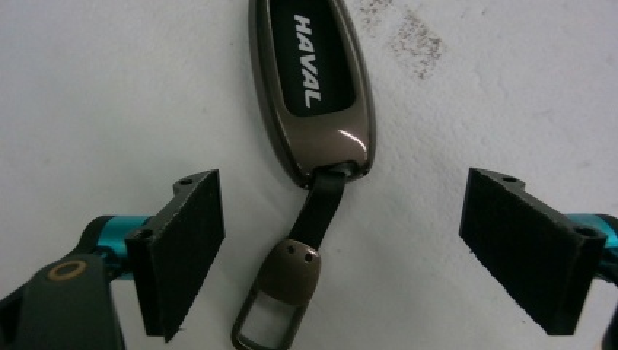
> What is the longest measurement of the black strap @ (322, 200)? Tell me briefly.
It's about 27 mm long.
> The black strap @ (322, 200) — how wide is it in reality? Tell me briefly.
Just about 11 mm.
